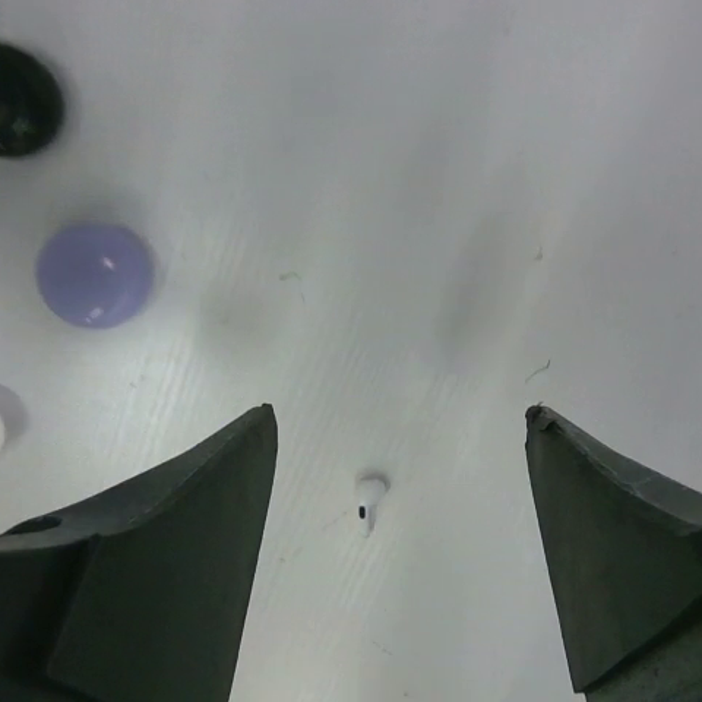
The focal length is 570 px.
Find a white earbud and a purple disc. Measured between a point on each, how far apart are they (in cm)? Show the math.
White earbud: at (373, 486), depth ~ 30.0 cm
Purple disc: at (94, 266), depth ~ 25.8 cm
Gap across the image ~ 16.6 cm
Depth gap = 30.0 - 25.8 = 4.2 cm
Straight-line distance = sqrt(gap across the image**2 + depth gap**2) = sqrt(16.6**2 + 4.2**2) = 17.1 cm
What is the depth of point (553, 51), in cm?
27.2
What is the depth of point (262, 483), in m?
0.133
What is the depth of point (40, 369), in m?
0.283
